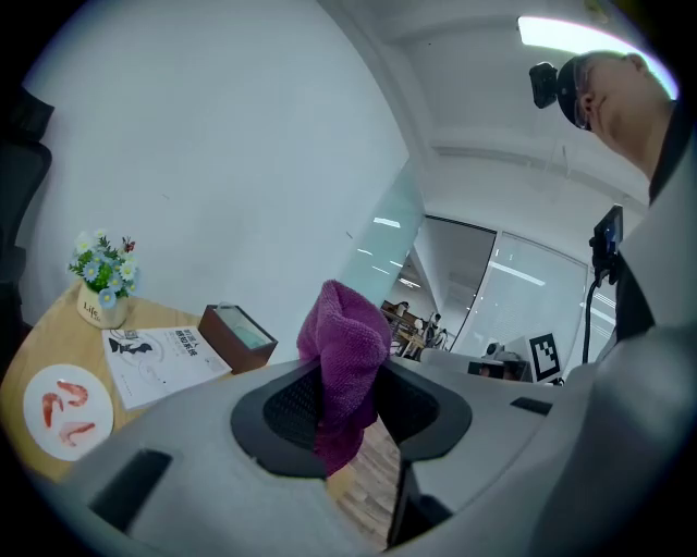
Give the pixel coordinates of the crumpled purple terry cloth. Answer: (x=345, y=354)
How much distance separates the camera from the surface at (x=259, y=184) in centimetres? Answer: Around 68.6 centimeters
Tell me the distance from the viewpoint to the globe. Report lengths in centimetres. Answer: There isn't a globe in this view.
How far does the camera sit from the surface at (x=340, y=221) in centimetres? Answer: Around 110.8 centimeters
